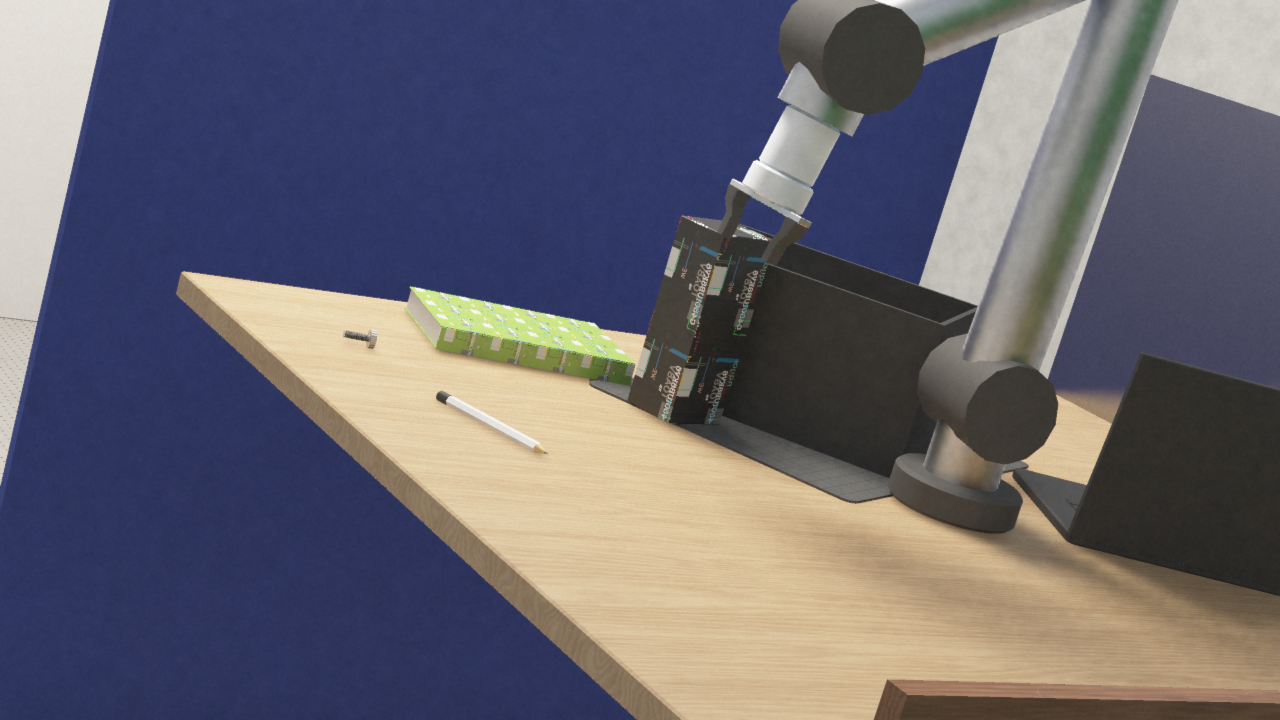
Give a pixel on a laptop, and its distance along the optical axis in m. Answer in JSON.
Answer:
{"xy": [1180, 478], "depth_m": 2.136}

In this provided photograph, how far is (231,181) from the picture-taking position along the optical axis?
2577 millimetres

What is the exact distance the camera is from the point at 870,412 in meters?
2.196

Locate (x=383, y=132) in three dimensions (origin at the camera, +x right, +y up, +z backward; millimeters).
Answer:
(-321, 285, -2660)

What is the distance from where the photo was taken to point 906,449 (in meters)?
2.200

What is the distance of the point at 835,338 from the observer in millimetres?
2201

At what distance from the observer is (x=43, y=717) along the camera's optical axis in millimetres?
2692

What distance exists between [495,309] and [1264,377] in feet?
3.240

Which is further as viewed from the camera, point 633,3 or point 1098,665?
point 633,3

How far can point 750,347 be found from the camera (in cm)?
223.4

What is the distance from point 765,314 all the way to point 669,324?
0.120 meters

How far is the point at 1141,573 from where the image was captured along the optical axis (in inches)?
83.66

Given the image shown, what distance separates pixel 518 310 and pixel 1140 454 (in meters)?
0.690

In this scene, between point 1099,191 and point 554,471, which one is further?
point 1099,191

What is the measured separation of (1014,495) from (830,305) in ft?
0.890

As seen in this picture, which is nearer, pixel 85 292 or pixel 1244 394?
pixel 1244 394

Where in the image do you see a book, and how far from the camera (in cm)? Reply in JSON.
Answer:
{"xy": [518, 336], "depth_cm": 223.1}

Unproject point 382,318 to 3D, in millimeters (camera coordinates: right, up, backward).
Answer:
(-274, 44, -2258)

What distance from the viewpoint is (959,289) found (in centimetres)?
643.4
